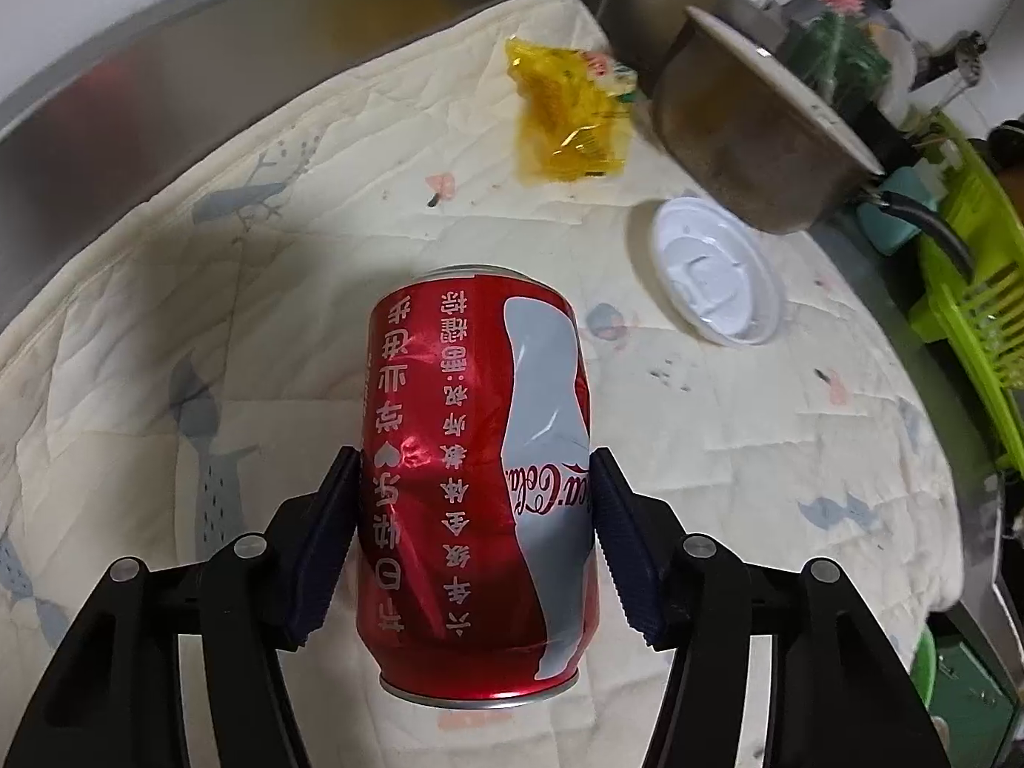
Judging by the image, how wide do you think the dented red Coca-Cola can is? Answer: 5.3 cm
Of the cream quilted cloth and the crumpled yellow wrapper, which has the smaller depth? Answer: the cream quilted cloth
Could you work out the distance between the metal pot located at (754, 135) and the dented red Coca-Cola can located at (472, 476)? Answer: 26.4 cm
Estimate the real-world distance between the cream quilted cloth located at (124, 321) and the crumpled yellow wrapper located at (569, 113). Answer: 22.8 cm
